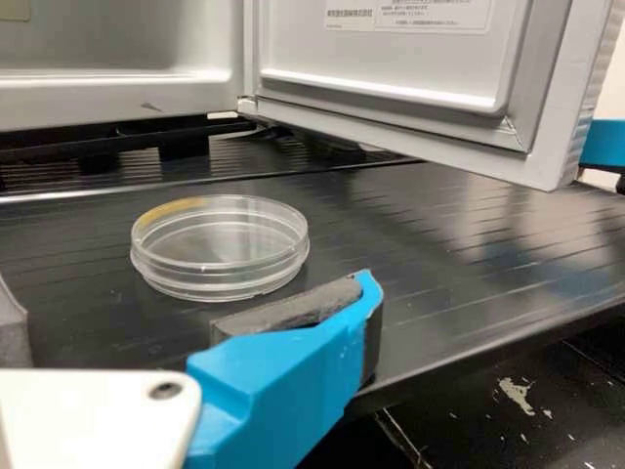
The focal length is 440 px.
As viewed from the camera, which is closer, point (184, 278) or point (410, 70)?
point (184, 278)

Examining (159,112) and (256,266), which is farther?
(159,112)

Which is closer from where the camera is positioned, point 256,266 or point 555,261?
point 256,266

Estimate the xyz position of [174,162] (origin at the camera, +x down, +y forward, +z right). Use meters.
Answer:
(-0.067, 0.433, -0.132)

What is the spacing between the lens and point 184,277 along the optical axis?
0.203 metres

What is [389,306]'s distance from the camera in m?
0.214

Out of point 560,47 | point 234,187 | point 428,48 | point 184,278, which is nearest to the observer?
point 184,278

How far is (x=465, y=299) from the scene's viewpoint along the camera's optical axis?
22.4 cm

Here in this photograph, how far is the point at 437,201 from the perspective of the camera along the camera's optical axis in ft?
1.178

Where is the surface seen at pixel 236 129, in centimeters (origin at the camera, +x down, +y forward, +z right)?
(-11.4, 49.4, -8.1)

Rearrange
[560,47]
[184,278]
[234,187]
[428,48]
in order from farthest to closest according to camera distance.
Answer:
[234,187]
[428,48]
[560,47]
[184,278]

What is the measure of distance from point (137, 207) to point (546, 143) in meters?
0.271

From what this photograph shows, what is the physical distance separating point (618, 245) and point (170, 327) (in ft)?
0.945

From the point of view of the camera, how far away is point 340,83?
0.361 metres

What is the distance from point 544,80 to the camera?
24.9cm

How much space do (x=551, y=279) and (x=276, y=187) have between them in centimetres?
21.5

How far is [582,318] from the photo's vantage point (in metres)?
0.217

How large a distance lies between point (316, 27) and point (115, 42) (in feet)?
1.167

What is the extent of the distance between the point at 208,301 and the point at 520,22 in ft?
0.750

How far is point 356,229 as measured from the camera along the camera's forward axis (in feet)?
0.983

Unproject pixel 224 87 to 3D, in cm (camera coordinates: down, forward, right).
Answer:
(-15.5, 47.5, -9.2)

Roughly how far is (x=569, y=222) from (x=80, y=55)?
0.621 meters

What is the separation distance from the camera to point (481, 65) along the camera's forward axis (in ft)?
0.896
